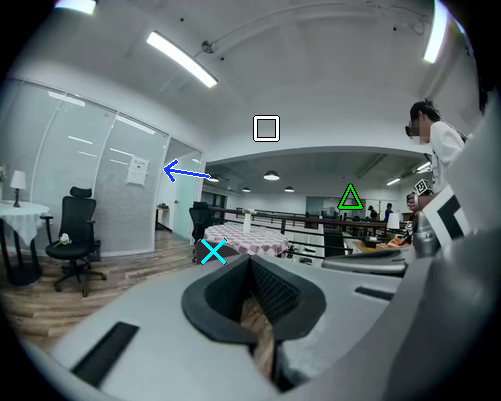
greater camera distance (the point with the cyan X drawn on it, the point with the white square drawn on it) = the point with the white square drawn on it
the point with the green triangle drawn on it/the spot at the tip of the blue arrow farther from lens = the point with the green triangle drawn on it
